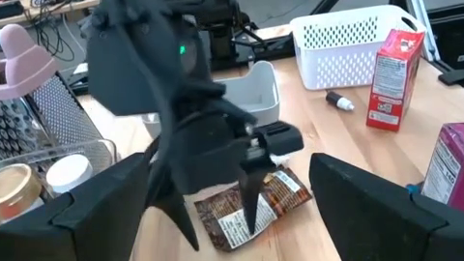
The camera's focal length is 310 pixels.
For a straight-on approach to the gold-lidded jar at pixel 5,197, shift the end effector 21 centimeters to the left and 13 centimeters down.
